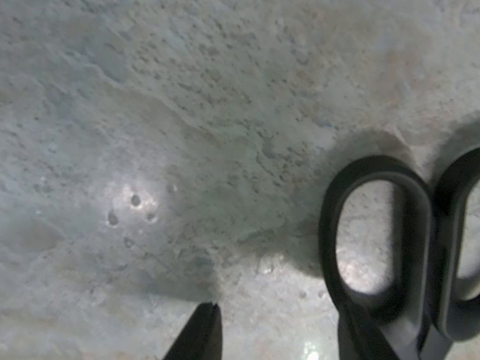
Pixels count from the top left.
The straight-line distance between the gripper tips and the large scissors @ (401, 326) is 0.05 m.
